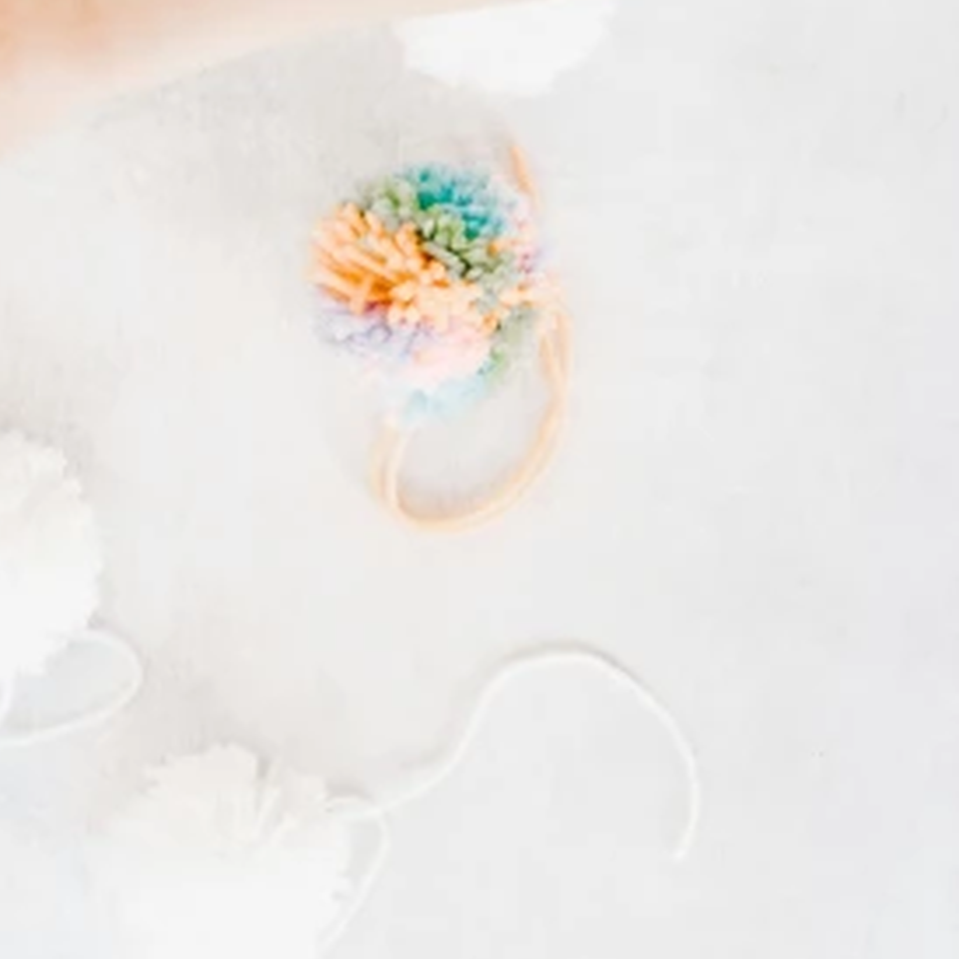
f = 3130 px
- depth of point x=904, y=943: 89.0 cm
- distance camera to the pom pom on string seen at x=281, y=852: 85.1 cm
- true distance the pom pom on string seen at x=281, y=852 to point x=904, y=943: 18.8 cm
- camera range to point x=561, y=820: 88.6 cm
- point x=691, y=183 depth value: 89.3 cm
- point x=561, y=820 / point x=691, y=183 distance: 18.5 cm
